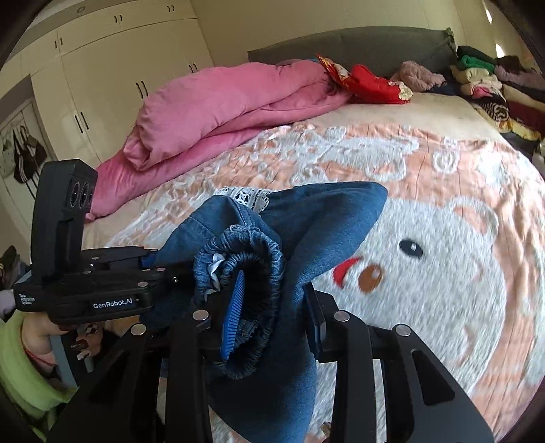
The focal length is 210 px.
> At what distance from the camera does the gathered elastic waistband near [252, 262] appear? A rough figure will do.
12 cm.
> At what distance from the camera does the pink quilt near [221, 102] appear? A rough figure will do.
50 cm.
> At what distance from the camera does point [255, 305] appear? A rough figure will do.
11 cm.
> At what distance from the camera does point [251, 249] appear? A rough figure will do.
12 cm.
> At what distance from the camera does point [131, 91] appear? A rough figure will do.
155 cm.
> At what distance from the camera does point [449, 228] appear? A rough figure will do.
19 cm.
> Given point [367, 79] and point [349, 228], return the one farther from the camera.
Point [367, 79].
